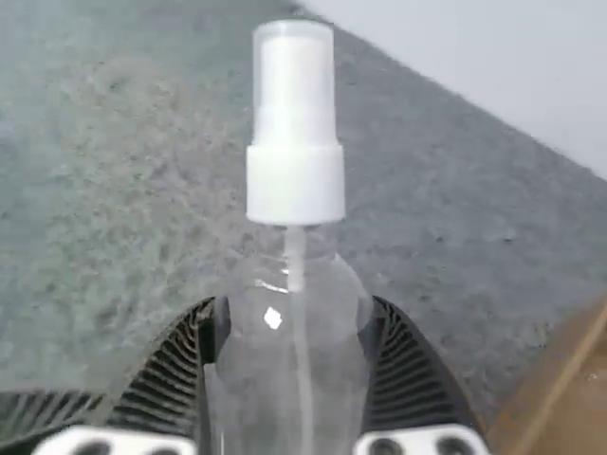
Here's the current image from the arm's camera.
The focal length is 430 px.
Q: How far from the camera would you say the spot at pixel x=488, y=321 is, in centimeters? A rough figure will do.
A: About 30 centimeters.
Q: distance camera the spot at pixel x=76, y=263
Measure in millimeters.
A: Maybe 282 millimeters.
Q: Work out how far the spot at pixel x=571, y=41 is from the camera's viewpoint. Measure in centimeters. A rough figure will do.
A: 33 centimeters from the camera.
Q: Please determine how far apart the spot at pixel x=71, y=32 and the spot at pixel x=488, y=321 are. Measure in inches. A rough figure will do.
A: Around 17 inches, point to point.
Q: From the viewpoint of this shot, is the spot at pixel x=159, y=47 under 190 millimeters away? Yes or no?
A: no
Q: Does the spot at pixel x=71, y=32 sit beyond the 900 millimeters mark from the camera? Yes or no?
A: no
